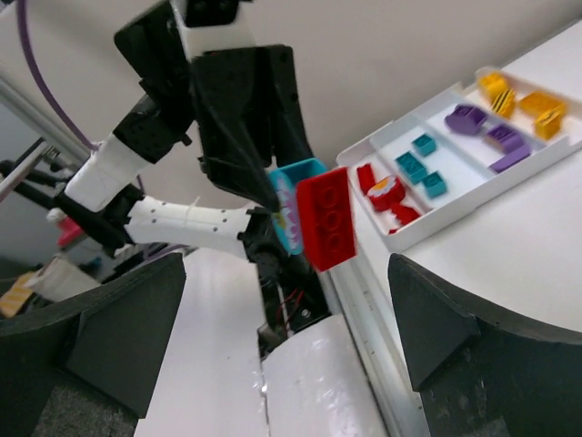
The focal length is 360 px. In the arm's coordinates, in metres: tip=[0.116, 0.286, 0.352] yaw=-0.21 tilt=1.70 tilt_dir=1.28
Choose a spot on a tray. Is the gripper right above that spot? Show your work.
Tray: pixel (437, 218)
Where the gripper would land: below the picture
Offset right in the picture ≈ 0.063 m
Offset up in the picture ≈ 0.288 m
Picture right, in the arm's axes = (cos(yaw), sin(yaw)) = (cos(-0.21), sin(-0.21)) = (0.978, -0.208)
Picture up, in the arm's axes = (-sin(yaw), cos(yaw)) = (0.208, 0.978)
Move = offset right × picture right + offset up × picture up = 0.063 × (0.978, -0.208) + 0.288 × (0.208, 0.978) = (0.122, 0.269) m
Target = tip + move = (0.116, 0.286) + (0.122, 0.269) = (0.238, 0.555) m
Length of the move = √(0.122² + 0.269²) = 0.295 m
Lined up (within 0.02 m)? 0.295 ≥ 0.02, so no
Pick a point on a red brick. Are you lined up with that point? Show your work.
Red brick: pixel (326, 218)
Where the gripper would land: below the picture
Offset right in the picture ≈ 0.003 m
Offset up in the picture ≈ 0.065 m
Picture right, in the arm's axes = (cos(yaw), sin(yaw)) = (cos(-0.21), sin(-0.21)) = (0.978, -0.208)
Picture up, in the arm's axes = (-sin(yaw), cos(yaw)) = (0.208, 0.978)
Move = offset right × picture right + offset up × picture up = 0.003 × (0.978, -0.208) + 0.065 × (0.208, 0.978) = (0.016, 0.063) m
Target = tip + move = (0.116, 0.286) + (0.016, 0.063) = (0.132, 0.349) m
Length of the move = √(0.016² + 0.063²) = 0.065 m
Lined up (within 0.02 m)? 0.065 ≥ 0.02, so no
